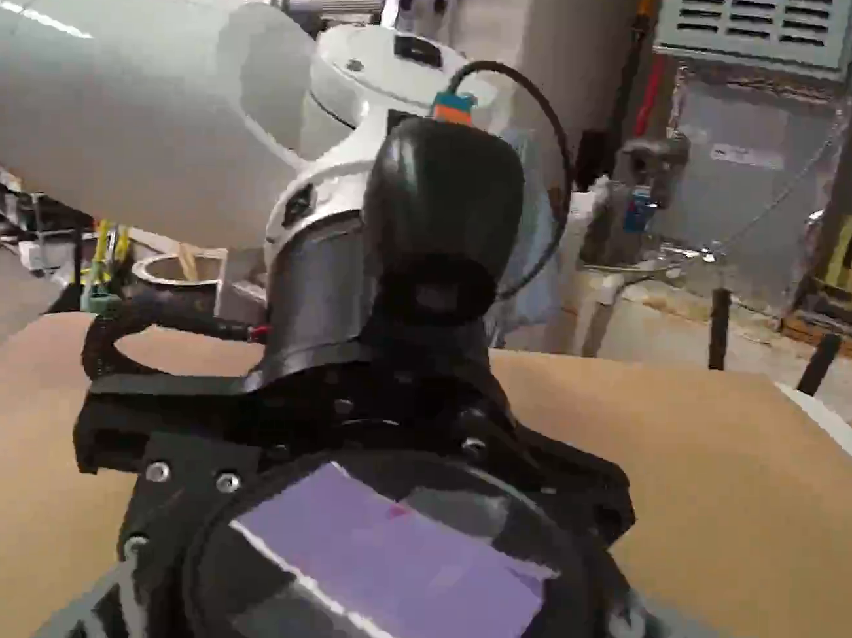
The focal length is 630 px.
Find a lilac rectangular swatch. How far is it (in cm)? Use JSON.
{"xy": [425, 589], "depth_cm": 9.8}
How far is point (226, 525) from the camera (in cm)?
10.6
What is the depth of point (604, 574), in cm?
10.9
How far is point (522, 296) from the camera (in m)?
1.177
